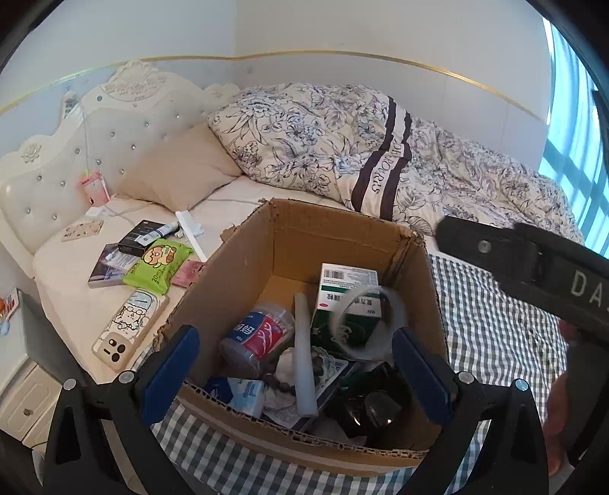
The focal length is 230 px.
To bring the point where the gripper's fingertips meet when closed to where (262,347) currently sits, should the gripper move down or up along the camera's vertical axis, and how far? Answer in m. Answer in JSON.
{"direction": "down", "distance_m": 0.062}

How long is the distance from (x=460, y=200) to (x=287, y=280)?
0.595 m

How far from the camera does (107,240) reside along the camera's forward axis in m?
0.487

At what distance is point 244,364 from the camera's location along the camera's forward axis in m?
0.239

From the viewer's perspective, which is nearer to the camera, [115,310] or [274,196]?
[115,310]

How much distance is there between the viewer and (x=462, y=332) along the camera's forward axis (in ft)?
1.058

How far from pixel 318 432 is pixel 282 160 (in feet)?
2.402

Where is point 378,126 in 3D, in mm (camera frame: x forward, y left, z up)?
(730, -310, 498)

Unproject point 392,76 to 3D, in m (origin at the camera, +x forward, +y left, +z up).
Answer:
(0.894, -0.524, 1.000)

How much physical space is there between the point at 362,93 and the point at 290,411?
1.027 meters

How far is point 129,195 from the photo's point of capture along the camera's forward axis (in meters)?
0.641

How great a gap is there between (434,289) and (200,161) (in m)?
0.761

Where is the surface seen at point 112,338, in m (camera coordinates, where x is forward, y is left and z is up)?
(0.278, 0.295, -0.124)

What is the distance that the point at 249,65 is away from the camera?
114.4 cm

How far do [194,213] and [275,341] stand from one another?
47.8 centimetres

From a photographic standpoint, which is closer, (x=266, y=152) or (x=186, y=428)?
(x=186, y=428)

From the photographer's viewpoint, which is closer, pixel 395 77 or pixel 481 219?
pixel 481 219

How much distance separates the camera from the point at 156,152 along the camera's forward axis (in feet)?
2.241

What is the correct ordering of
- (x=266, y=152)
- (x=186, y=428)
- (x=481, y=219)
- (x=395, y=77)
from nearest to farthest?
1. (x=186, y=428)
2. (x=481, y=219)
3. (x=266, y=152)
4. (x=395, y=77)

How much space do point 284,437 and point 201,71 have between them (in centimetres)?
158.2

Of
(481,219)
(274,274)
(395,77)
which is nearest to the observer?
(274,274)

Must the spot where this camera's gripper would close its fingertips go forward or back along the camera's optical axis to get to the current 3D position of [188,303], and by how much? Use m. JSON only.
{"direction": "forward", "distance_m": 0.053}

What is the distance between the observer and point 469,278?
41.8 cm

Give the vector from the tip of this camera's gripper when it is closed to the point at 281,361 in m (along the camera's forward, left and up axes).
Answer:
(0.111, 0.015, -0.076)

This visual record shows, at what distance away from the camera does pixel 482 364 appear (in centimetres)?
27.0

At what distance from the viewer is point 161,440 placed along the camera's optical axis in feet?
0.612

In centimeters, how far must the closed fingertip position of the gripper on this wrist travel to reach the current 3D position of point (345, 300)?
13.6
